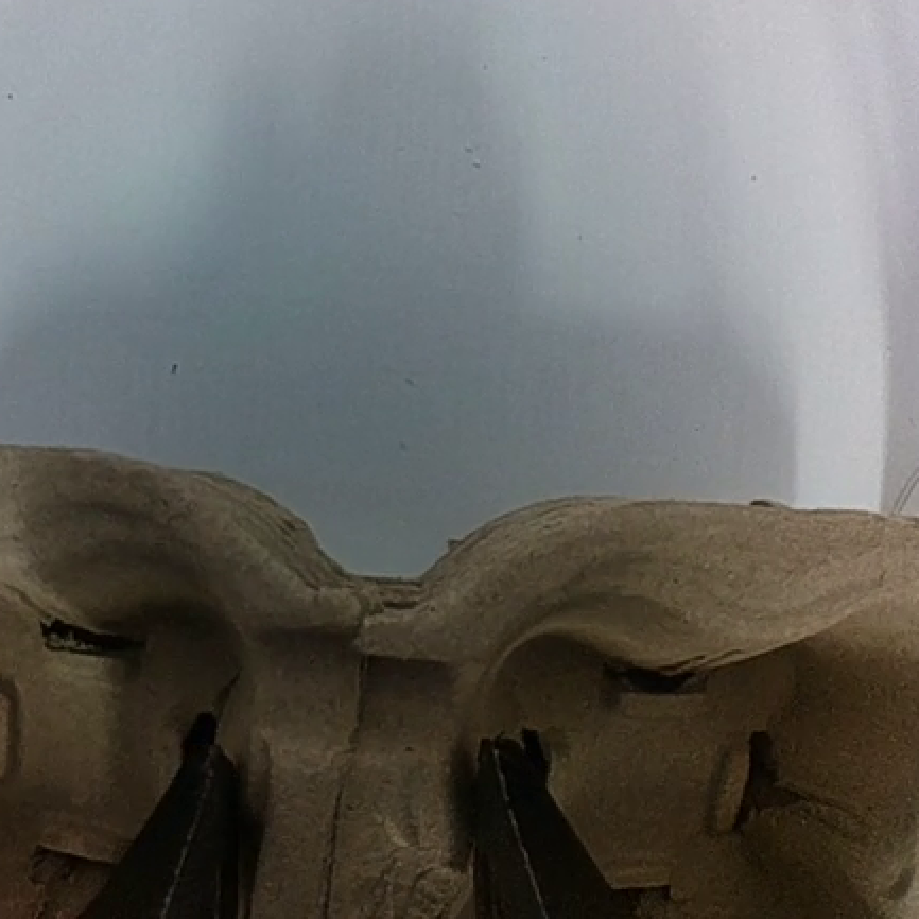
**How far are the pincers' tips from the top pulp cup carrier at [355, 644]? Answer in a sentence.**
Measured at the fingertips, my distance to the top pulp cup carrier at [355, 644] is 26 mm.

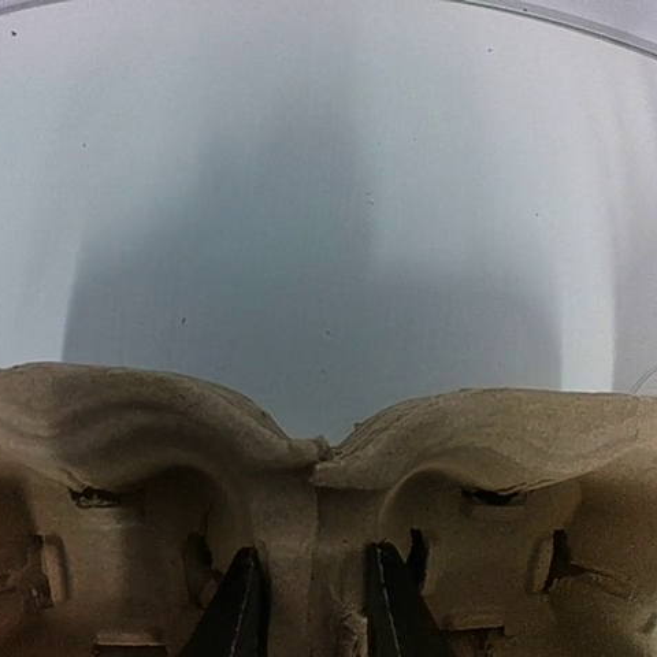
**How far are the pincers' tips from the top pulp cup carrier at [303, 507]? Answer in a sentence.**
Measured at the fingertips, my distance to the top pulp cup carrier at [303, 507] is 21 mm.

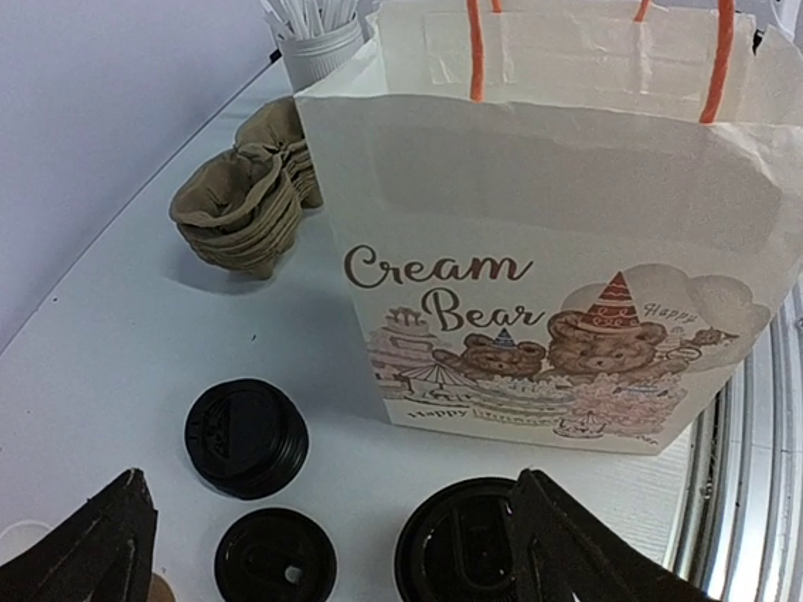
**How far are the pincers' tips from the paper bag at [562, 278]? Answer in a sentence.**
Measured at the fingertips, my distance to the paper bag at [562, 278] is 129 mm.

